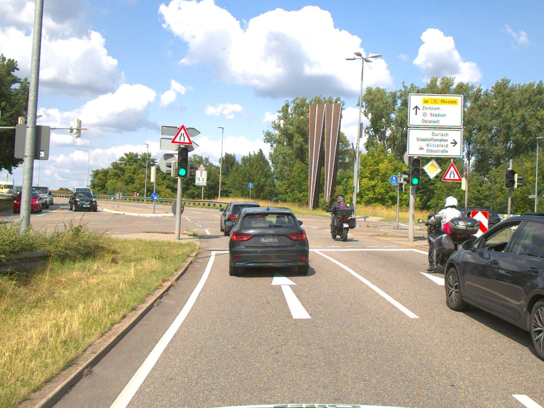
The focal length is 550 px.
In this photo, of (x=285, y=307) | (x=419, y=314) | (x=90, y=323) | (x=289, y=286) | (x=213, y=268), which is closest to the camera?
(x=90, y=323)

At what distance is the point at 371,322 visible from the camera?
7060 millimetres

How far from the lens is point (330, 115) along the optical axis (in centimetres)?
6320

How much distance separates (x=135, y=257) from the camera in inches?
529

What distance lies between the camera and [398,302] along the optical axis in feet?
27.9

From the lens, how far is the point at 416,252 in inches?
670

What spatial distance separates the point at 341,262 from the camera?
45.8 ft

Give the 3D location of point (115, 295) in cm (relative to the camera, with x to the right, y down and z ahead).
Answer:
(-225, 126, 799)

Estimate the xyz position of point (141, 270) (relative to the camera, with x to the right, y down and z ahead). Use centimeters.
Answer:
(-258, 125, 1094)

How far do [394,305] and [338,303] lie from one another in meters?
0.86

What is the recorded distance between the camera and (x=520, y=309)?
616 centimetres

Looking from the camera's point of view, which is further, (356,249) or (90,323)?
(356,249)

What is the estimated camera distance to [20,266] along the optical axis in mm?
8934

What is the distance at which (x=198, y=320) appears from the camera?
24.0 ft

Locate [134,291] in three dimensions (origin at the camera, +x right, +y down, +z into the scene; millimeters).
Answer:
(-2131, 1295, 8603)

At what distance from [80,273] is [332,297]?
431 cm

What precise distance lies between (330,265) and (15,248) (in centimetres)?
712

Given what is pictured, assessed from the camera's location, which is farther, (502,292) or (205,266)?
(205,266)

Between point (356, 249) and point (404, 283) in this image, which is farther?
point (356, 249)

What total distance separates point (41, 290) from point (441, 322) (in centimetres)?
548

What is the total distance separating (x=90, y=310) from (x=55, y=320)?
69 cm

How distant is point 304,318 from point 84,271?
4510 mm

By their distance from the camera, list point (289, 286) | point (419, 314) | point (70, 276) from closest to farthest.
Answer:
point (419, 314)
point (70, 276)
point (289, 286)
